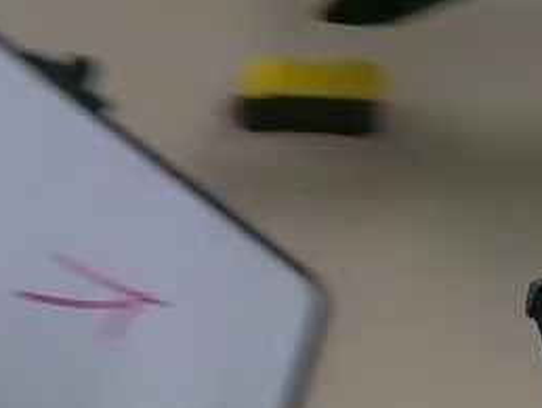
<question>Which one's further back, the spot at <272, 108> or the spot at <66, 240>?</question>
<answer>the spot at <272, 108></answer>
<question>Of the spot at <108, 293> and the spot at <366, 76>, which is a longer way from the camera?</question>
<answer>the spot at <366, 76></answer>
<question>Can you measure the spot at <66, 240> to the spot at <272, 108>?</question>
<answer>18.3 cm</answer>
